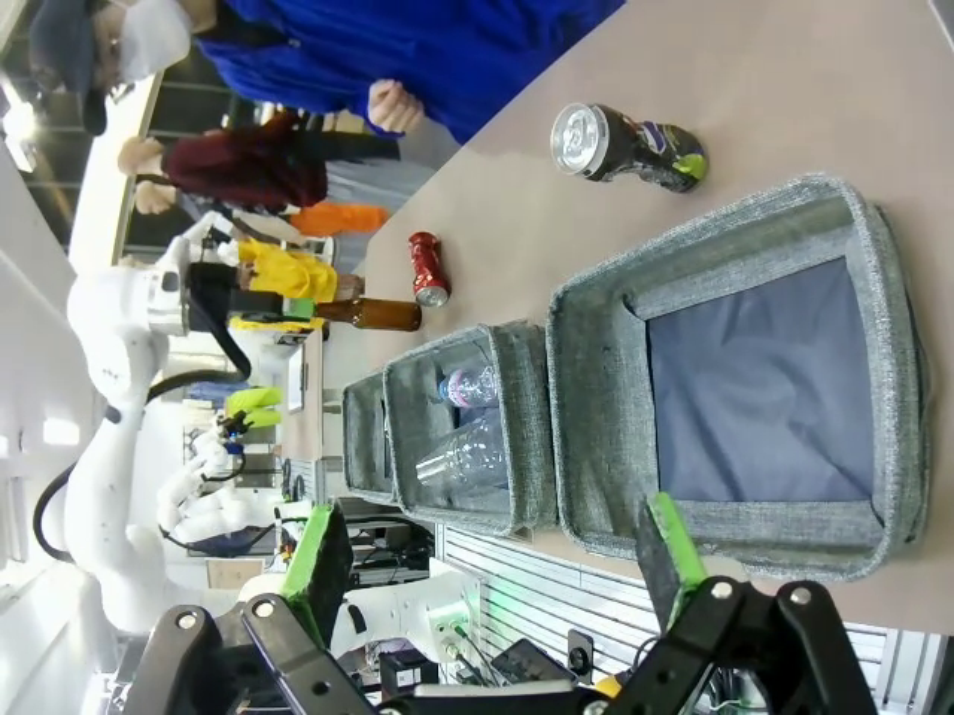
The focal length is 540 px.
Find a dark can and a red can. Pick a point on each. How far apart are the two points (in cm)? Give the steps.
Dark can: at (598, 145), depth ≈ 35.1 cm
Red can: at (433, 289), depth ≈ 83.9 cm
Difference across the image ≈ 15.9 cm
Depth difference = 83.9 - 35.1 = 48.8 cm
Total distance = √(difference across the image² + depth difference²) = √(15.9² + 48.8²) = 51.3 cm
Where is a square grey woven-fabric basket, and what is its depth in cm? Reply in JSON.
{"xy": [810, 222], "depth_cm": 29.3}
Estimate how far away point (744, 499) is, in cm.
36.5
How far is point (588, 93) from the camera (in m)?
0.546
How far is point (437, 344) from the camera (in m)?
0.640
